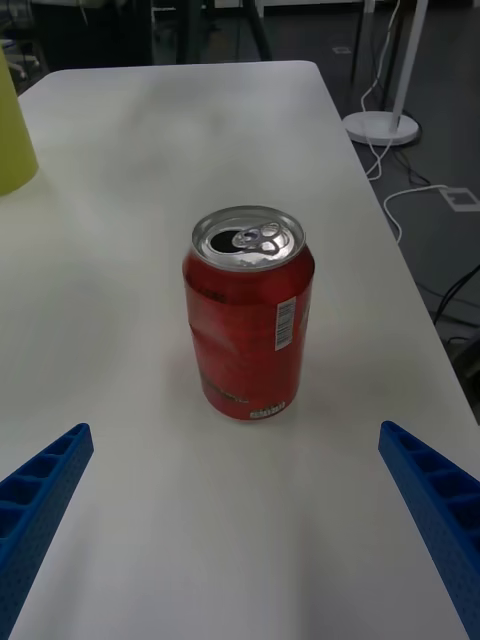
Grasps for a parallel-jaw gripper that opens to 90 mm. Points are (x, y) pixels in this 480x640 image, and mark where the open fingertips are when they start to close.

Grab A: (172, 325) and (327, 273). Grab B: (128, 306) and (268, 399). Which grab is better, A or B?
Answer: A

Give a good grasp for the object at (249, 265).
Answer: [[166, 291], [332, 284]]

